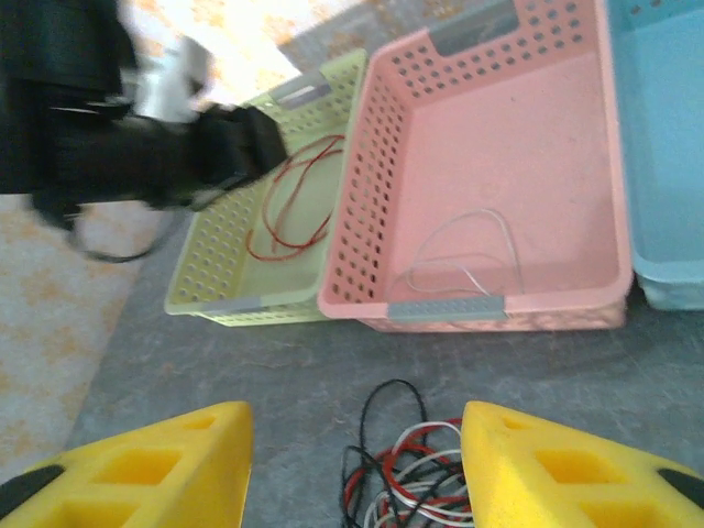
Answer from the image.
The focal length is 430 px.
[request] right of the claw: the blue basket near (658, 33)?
A. No B. Yes
[reply] B
[request] how far is the pink basket near (487, 109) off the gripper centerline, left or right?
A. 5.2 inches right B. 5.2 inches left
[reply] A
[request] Identify whether the end effector should move up or down in the wrist image to point at the pink basket near (487, 109).
A. down B. up
[reply] B
[request] Along the gripper's forward direction, how far do the fingertips have left to the pink basket near (487, 109)?
A. 15.3 inches B. 31.8 inches
[reply] A
[request] If the gripper were to line up with the green plastic basket near (221, 285), would it shift left or right?
A. left B. right
[reply] A
